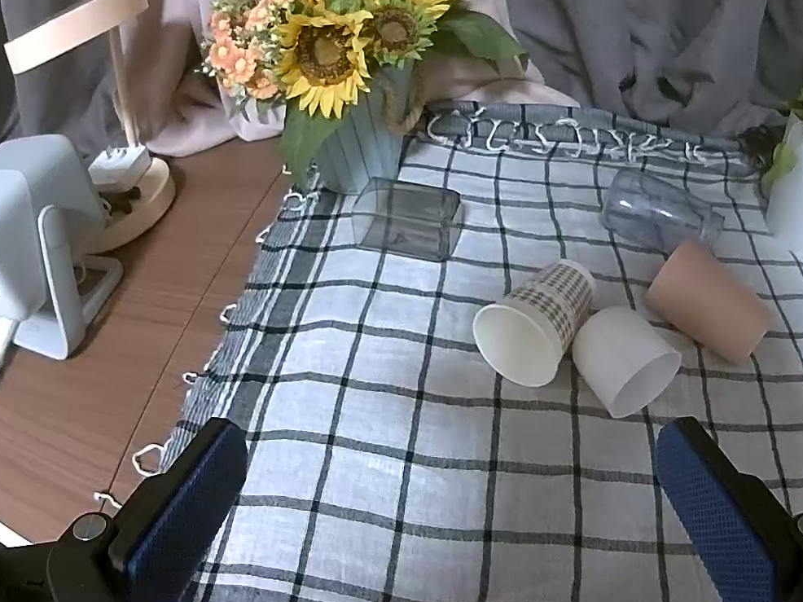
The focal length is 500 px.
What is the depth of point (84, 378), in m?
0.38
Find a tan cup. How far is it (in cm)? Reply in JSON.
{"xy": [706, 301], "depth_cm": 37.4}
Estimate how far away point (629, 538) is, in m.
0.29
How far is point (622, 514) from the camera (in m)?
0.30
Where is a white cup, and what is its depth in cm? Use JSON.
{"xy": [625, 362], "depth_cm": 32.6}
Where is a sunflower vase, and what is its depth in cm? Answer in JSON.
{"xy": [360, 134], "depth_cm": 50.0}
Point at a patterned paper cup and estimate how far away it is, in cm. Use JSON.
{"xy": [535, 322], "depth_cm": 34.1}
